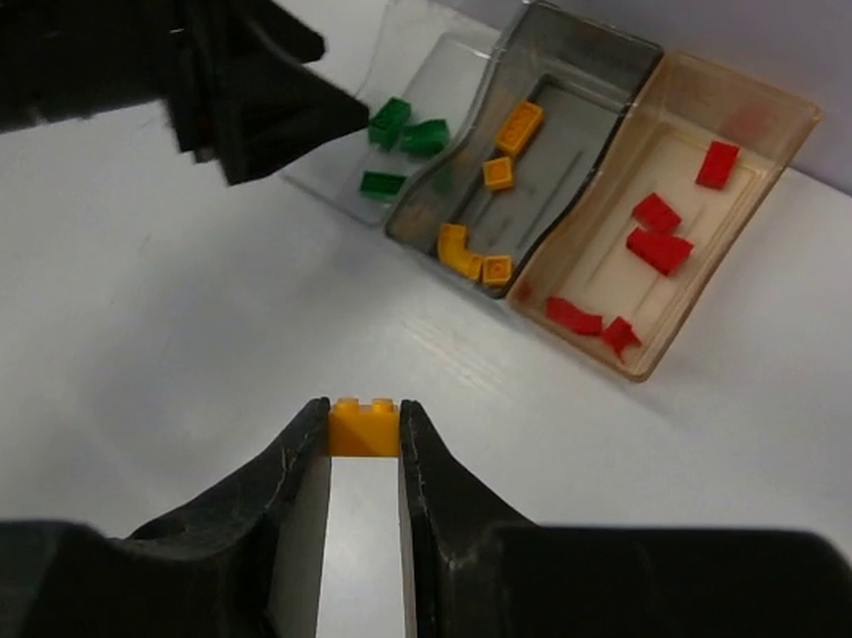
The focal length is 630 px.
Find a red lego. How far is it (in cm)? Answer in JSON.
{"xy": [721, 154], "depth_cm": 35.8}
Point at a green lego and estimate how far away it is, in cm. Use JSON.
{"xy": [391, 119], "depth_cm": 41.9}
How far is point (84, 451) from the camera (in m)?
0.46
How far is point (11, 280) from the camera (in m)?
0.52
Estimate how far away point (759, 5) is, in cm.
27.3
